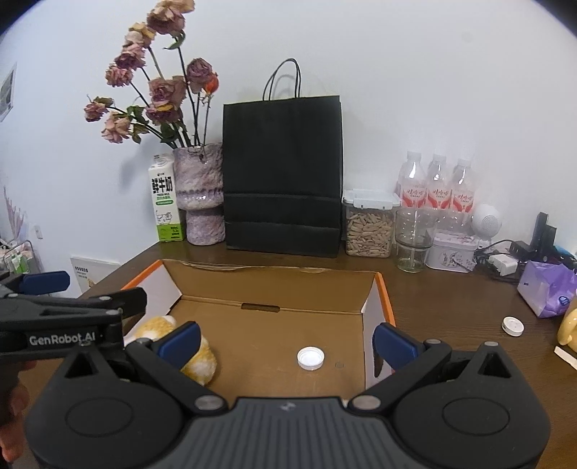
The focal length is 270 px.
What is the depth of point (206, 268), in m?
0.383
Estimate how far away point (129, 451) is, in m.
0.034
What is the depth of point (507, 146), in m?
0.441
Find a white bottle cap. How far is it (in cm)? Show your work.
Position in the image: (311, 357)
Edge pixels: (297, 358), (324, 358)
Span in the image = 324 - 297 = 27 px
Actual span: about 3.0 cm
Distance from the camera = focal length * actual span / span in the image = 270 * 3.0 / 27 = 30.0 cm
